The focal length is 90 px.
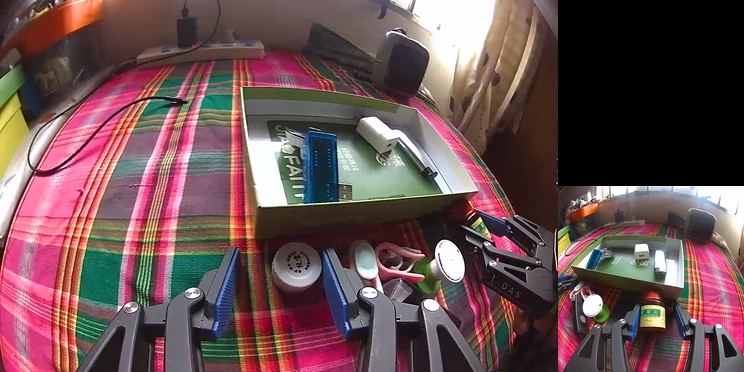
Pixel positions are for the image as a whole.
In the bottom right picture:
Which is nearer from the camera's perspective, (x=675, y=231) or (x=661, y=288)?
(x=661, y=288)

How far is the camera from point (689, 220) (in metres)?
0.251

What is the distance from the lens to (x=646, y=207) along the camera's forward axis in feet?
1.291

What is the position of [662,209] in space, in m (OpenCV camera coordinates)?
(0.056, -0.401, 0.385)

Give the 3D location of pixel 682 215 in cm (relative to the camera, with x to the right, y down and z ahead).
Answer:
(16.7, -36.1, 37.7)

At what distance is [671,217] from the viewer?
1.305 ft

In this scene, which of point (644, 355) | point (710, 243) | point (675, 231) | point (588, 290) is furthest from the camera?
point (675, 231)

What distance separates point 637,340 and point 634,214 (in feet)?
1.973

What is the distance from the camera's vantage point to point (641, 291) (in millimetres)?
137

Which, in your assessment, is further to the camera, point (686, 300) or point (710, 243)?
point (710, 243)

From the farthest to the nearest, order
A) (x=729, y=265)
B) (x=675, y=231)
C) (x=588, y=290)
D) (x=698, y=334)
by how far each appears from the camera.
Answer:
1. (x=675, y=231)
2. (x=729, y=265)
3. (x=588, y=290)
4. (x=698, y=334)

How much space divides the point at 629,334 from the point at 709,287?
16.2 centimetres

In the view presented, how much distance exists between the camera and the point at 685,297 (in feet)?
0.447

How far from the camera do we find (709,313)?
11.3 cm

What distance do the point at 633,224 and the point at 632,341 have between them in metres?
0.480

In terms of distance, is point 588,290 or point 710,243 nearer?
point 588,290

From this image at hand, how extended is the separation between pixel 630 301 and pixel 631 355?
3.26 inches

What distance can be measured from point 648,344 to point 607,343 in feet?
0.194

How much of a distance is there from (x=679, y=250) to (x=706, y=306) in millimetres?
134

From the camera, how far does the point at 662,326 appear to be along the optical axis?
87mm

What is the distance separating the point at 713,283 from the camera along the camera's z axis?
155mm

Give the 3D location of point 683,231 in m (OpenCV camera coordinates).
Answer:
(0.150, -0.228, 0.356)

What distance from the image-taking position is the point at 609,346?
85 millimetres
